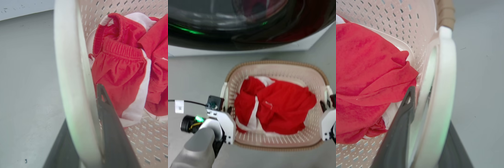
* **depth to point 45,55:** 34.5 cm.
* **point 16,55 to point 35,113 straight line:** 17.5 cm.
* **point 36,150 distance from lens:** 34.7 cm.
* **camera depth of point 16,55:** 34.2 cm.
